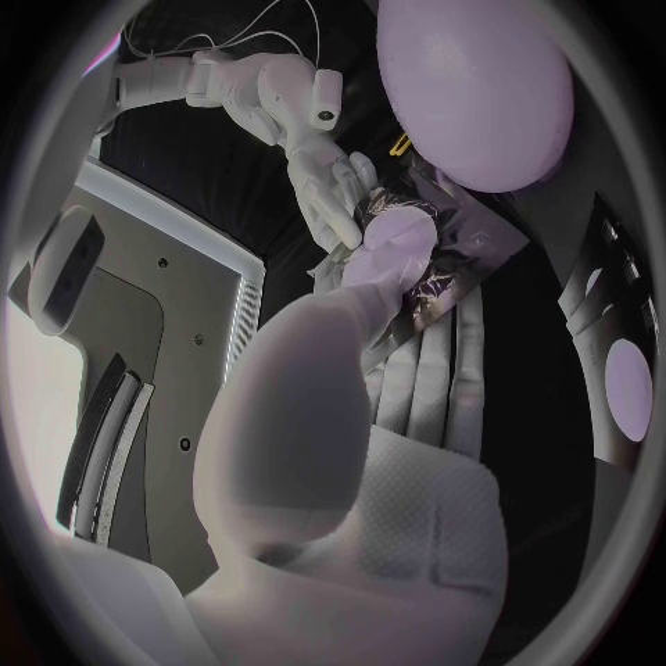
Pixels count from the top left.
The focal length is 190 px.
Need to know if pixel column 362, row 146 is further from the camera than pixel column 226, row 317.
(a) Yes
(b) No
(b)

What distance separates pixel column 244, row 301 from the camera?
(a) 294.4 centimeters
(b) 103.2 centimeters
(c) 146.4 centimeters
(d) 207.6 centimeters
(c)

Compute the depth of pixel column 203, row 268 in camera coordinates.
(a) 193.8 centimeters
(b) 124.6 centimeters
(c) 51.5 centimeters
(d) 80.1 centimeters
(b)

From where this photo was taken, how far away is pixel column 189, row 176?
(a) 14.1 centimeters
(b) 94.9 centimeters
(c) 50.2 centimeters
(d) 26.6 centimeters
(b)

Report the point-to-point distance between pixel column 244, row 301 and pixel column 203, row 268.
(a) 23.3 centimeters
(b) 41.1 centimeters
(b)

